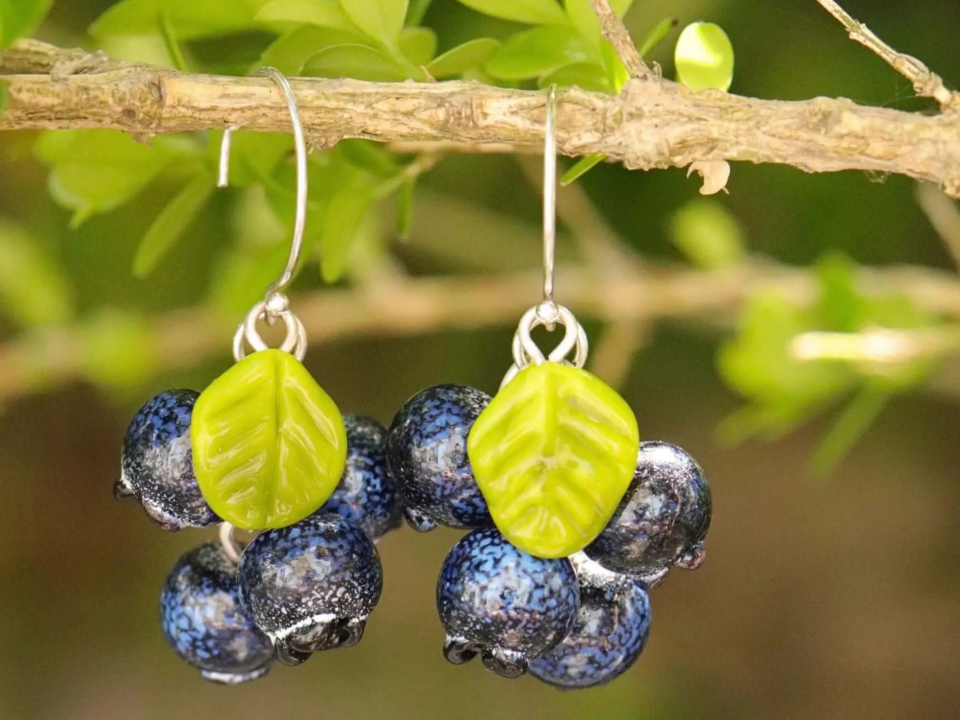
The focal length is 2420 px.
Q: Measure the dangle earring @ (263,492) for me, longest side.
A: 1.6 inches.
Q: Width of the green glass leaf bead @ (553,458) please.
A: My estimate is 0.4 inches.
Q: How long is the silver ear wire @ (275,288), as best you can tell?
A: 0.7 inches.
Q: Judging by the image, how wide do you think the pair of earrings @ (425,473) is?
A: Just about 1.5 inches.
Q: how wide would u say the dangle earring @ (263,492) is
A: 0.7 inches, roughly.
Q: Camera distance of the dangle earring @ (263,492)?
A: Depth: 6.1 inches.
